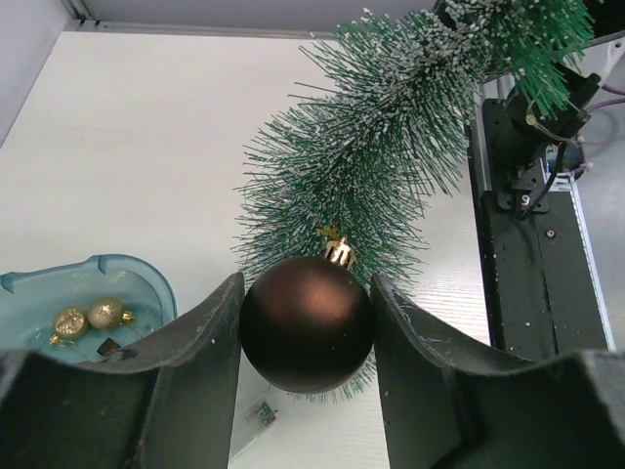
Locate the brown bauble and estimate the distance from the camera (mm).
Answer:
(307, 332), 119 mm

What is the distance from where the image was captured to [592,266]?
0.481 meters

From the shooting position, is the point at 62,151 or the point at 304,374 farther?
the point at 62,151

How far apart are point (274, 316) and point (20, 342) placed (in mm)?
475

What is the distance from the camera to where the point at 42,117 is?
601mm

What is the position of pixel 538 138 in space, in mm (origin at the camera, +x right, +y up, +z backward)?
(285, 127, -483)

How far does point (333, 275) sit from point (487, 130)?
0.531 metres

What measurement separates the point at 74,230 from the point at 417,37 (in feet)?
1.745

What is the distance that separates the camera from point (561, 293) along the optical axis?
464mm

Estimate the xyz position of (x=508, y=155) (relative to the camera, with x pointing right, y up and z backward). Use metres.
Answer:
(0.268, 0.114, -0.528)

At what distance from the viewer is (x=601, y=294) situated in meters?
0.466

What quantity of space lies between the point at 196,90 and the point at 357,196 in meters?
0.536

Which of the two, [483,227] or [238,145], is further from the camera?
[238,145]

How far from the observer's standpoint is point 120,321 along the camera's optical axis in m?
0.447

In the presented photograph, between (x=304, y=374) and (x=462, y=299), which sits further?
(x=462, y=299)

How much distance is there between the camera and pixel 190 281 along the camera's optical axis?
0.483 m

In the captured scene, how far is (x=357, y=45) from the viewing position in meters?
0.140

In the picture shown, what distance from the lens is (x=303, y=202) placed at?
18.6 cm
